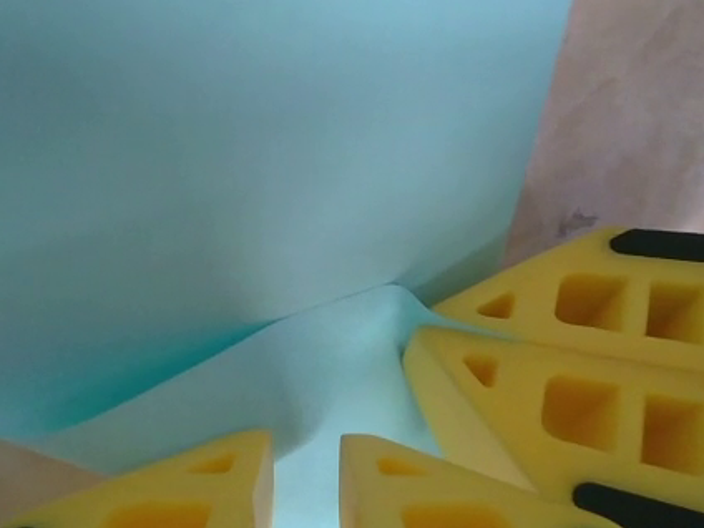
Check whether the distance from the camera to the point at 439,191 is below 5 cm. (yes/no)
=> No
What's the z-distance of the point at 465,455 from the camera?
=> 10.4 cm
How far is the point at 439,191 from the point at 68,349?
=> 6.4 cm
Where along the depth axis is the point at 113,146, counting from the camera?
=> 7.1 cm
Which of these two is further from the camera: the point at 311,342, the point at 374,513?
=> The point at 311,342
